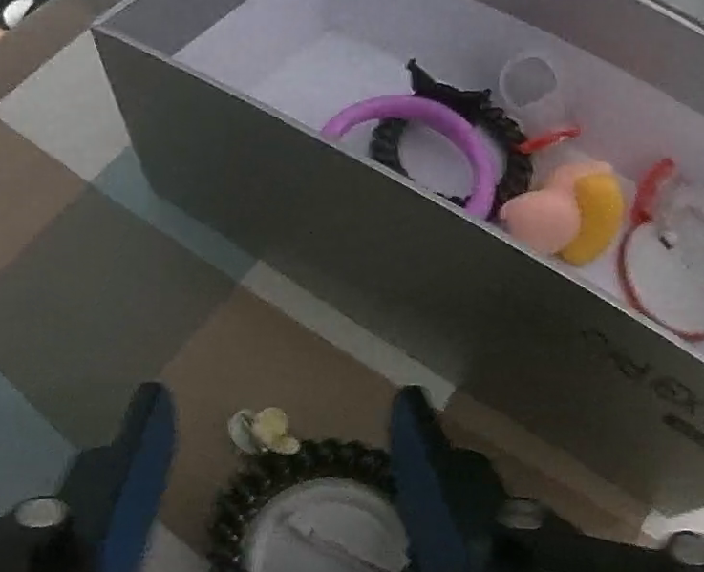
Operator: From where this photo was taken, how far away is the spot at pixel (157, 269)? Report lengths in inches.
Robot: I'd estimate 6.3 in.
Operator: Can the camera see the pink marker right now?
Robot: no
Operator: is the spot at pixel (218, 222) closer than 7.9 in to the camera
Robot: yes
